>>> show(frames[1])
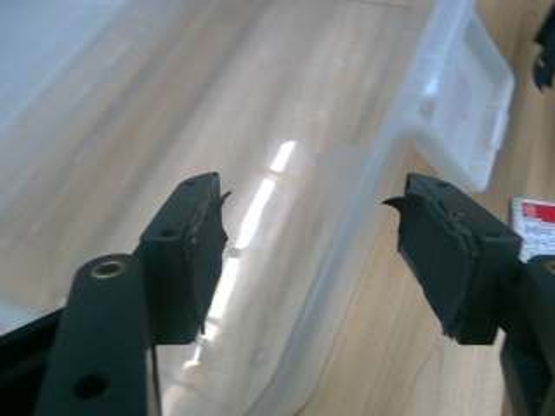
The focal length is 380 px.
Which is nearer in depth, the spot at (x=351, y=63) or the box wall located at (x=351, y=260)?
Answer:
The box wall located at (x=351, y=260).
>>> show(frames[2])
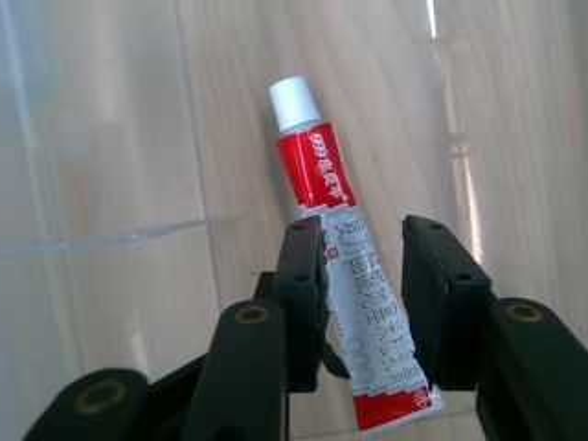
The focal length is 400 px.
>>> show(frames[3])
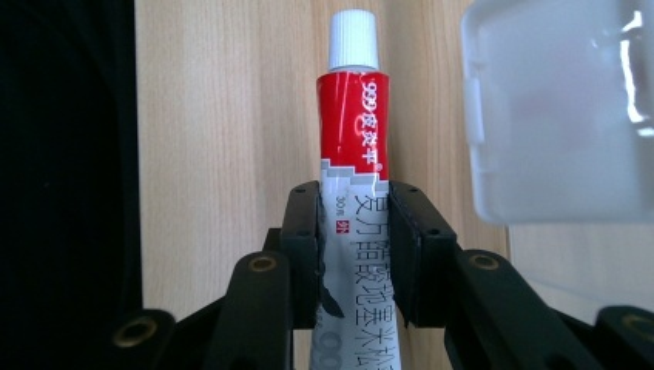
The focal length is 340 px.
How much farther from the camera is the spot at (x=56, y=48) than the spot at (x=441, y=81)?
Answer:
Around 1.2 inches.
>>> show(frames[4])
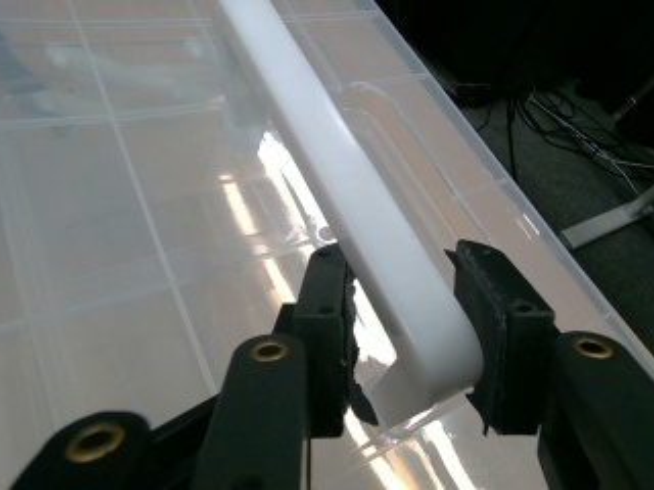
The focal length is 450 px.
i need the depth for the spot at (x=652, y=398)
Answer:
Around 2.3 inches.
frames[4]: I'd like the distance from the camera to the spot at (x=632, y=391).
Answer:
Around 2.4 inches.
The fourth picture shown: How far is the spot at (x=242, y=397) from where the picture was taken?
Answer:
Around 2.5 inches.
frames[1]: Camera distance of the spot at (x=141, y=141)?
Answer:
Around 10.7 inches.
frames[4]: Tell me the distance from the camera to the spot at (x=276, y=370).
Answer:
Around 2.7 inches.
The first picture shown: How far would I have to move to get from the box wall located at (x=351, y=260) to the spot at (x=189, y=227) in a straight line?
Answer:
Around 5.4 inches.
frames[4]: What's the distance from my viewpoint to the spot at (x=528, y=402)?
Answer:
Around 3.1 inches.
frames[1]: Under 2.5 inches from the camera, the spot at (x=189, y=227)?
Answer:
No.
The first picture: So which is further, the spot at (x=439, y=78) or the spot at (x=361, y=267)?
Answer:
The spot at (x=361, y=267).
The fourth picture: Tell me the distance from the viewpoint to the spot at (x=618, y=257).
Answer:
Around 53.4 inches.
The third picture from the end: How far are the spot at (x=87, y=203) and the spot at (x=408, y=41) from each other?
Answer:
Around 5.5 inches.
